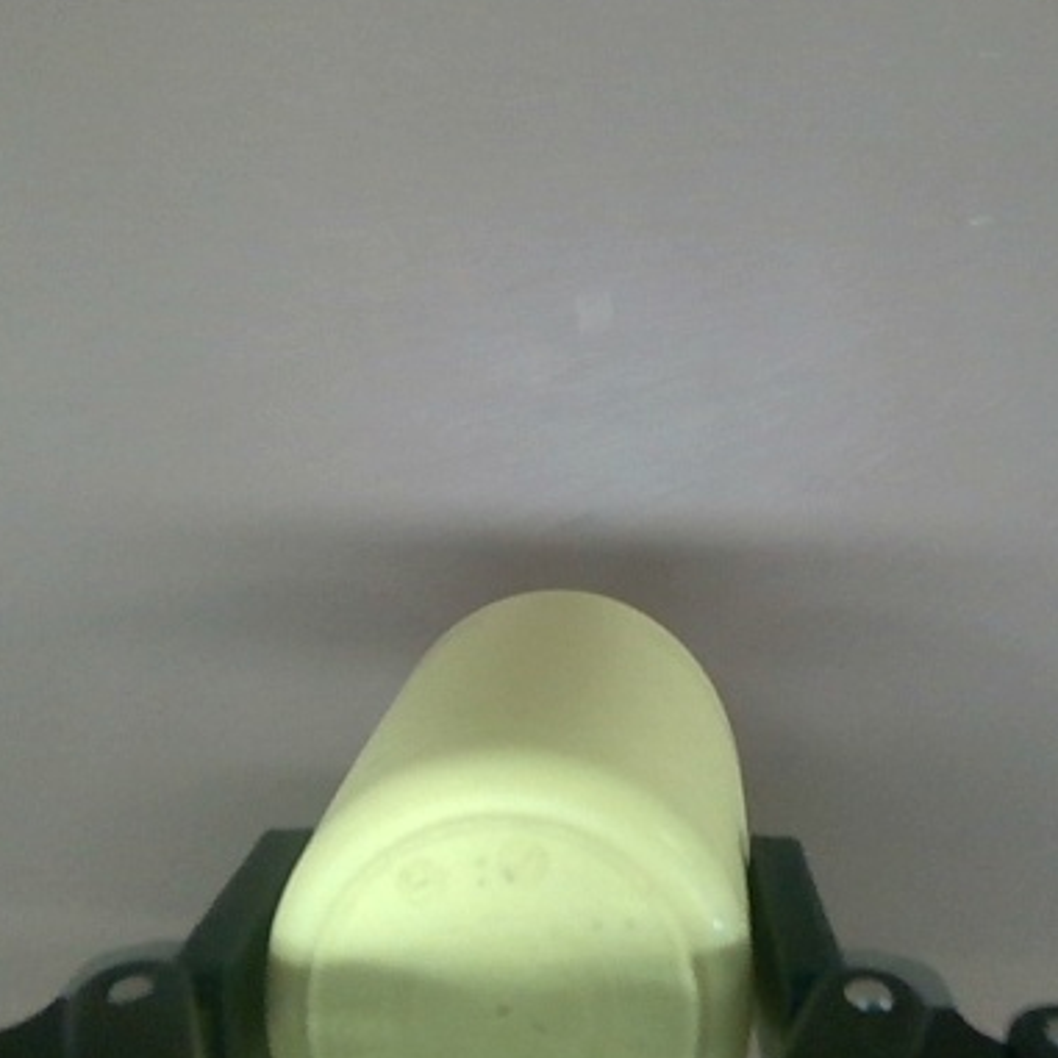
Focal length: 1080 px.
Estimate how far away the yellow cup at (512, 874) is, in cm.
12.5
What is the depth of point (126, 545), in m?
0.258
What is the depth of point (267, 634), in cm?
25.8
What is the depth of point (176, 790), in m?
0.258
